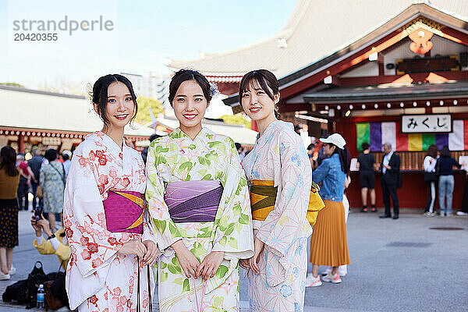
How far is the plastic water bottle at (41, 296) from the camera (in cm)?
491.8
